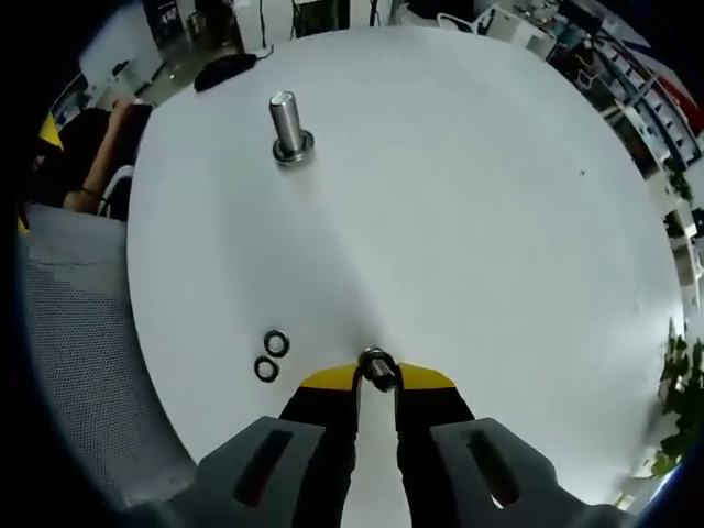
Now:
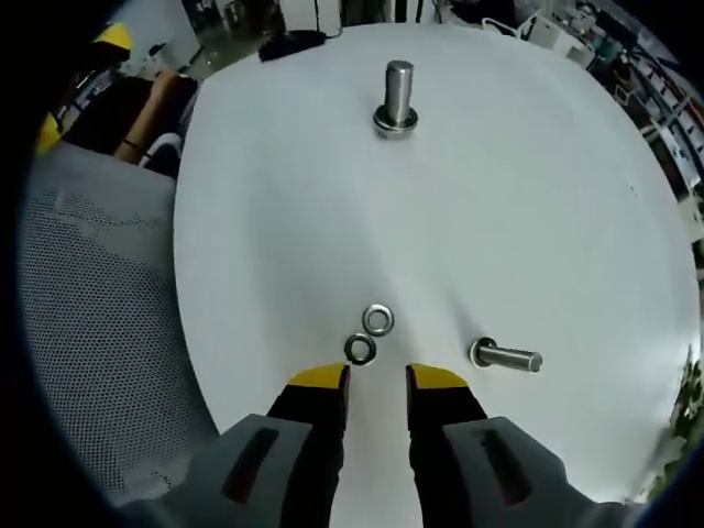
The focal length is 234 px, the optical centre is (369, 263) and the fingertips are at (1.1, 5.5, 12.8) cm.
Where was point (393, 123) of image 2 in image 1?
[289, 153]
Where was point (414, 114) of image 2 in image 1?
[309, 139]
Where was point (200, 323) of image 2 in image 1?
[161, 348]
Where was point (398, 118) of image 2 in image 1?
[293, 146]
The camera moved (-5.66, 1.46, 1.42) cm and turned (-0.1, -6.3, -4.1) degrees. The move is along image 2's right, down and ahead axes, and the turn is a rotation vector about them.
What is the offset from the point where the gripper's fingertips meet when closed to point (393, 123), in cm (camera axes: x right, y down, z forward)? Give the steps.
Match in image 1: (289, 153)
Lens distortion: too large to triangulate
Depth by eye ≈ 15.6 cm
Right of the camera ≈ 1.9 cm
Down from the camera ≈ -10.8 cm
From the fingertips = (right, down, depth) - fingertips = (1.9, -10.8, 15.6) - (1.1, 5.5, 12.8) = (0.8, -16.3, 2.8) cm
Between the fingers? no
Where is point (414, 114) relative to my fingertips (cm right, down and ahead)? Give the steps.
Match in image 1: (309, 139)
Lens distortion: too large to triangulate
Depth by eye ≈ 15.7 cm
Right of the camera ≈ 3.6 cm
Down from the camera ≈ -11.9 cm
From the fingertips = (right, down, depth) - fingertips = (3.6, -11.9, 15.7) - (1.1, 5.5, 12.8) = (2.5, -17.4, 2.9) cm
Between the fingers? no
